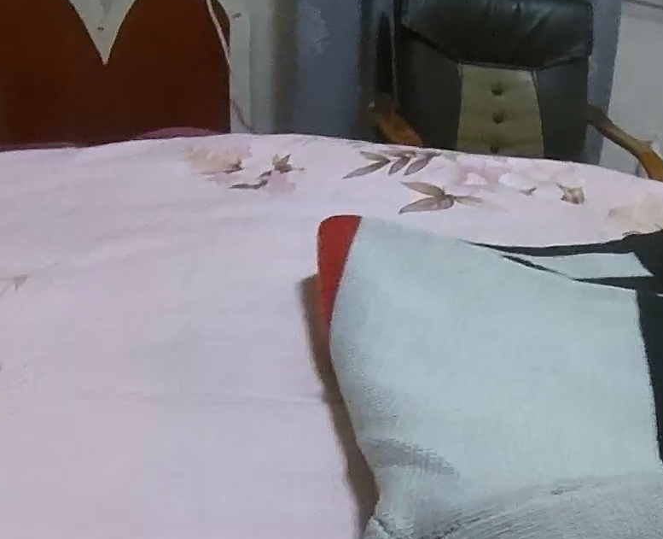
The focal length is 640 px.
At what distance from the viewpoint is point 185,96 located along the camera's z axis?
5.132 ft

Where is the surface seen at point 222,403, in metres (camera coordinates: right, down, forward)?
(-0.037, 0.044, 0.212)

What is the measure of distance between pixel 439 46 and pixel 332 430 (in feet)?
3.965

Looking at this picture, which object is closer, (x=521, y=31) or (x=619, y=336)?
(x=619, y=336)

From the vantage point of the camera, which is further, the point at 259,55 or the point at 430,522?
the point at 259,55

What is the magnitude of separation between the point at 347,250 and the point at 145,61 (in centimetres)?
147.1

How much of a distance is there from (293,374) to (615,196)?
0.971ft

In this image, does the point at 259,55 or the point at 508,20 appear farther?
the point at 259,55

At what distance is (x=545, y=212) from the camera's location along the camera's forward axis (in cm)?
38.2

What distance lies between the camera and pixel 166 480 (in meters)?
0.179

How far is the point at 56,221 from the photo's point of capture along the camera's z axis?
0.362 m

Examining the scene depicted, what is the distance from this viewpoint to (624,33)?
1.485m

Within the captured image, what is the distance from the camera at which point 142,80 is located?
1.551m

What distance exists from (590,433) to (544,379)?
2.7 centimetres

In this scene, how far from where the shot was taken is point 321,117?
1520 millimetres

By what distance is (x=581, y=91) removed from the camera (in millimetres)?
1336

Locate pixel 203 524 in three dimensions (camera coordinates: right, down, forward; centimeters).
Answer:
(-3.7, 6.8, 16.5)

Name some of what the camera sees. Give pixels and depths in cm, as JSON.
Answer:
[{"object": "pink bed", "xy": [32, 356], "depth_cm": 23.8}, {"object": "striped sweater", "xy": [587, 424], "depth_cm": 18.2}]
